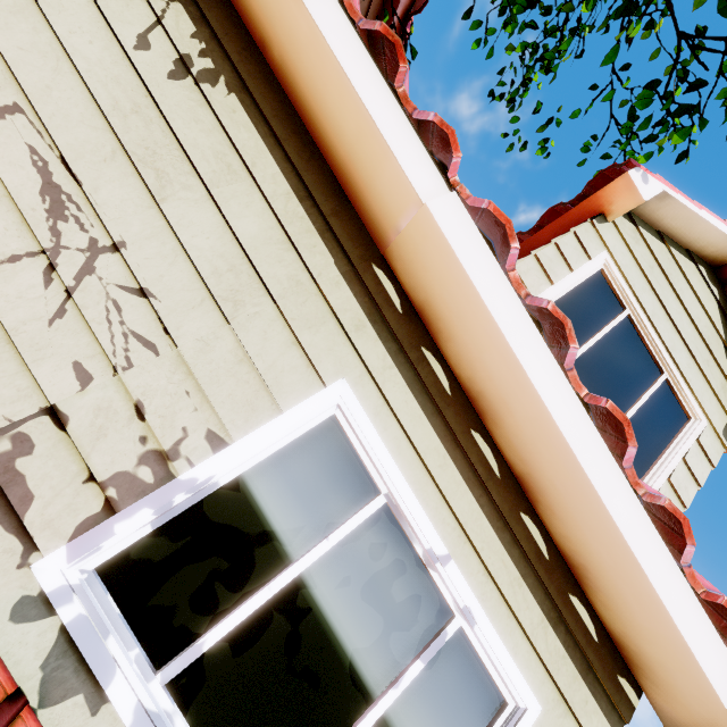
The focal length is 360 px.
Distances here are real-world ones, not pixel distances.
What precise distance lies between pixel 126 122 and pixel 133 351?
3.74 feet

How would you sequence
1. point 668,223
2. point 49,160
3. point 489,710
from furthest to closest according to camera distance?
point 668,223, point 489,710, point 49,160

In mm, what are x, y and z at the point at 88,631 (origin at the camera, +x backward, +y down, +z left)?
(-1324, 975, 1004)

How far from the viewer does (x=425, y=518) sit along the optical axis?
1872 millimetres

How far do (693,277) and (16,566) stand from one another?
4.81 metres

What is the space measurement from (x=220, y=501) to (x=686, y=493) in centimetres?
312

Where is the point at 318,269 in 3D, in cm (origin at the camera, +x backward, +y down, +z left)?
(-195, -50, 24)

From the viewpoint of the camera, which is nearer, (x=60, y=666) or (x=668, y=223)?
(x=60, y=666)

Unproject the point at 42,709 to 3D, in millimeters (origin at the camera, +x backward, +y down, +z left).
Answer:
(-1244, 1184, 1098)

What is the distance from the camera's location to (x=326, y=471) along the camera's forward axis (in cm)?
180

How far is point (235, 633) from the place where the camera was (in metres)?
1.53

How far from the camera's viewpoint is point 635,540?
5.58ft

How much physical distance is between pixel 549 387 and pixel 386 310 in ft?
2.99

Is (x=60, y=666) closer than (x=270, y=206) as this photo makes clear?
Yes

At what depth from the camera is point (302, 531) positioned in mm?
1710

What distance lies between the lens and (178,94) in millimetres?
1880

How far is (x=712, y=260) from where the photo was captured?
3318mm

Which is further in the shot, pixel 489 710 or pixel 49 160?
pixel 489 710

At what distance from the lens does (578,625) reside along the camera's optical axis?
6.79 feet

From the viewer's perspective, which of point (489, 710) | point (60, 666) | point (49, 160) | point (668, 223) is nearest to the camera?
point (60, 666)

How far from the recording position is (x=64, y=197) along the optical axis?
1.60m

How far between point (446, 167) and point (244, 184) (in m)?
1.16

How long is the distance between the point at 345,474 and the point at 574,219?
2946 millimetres
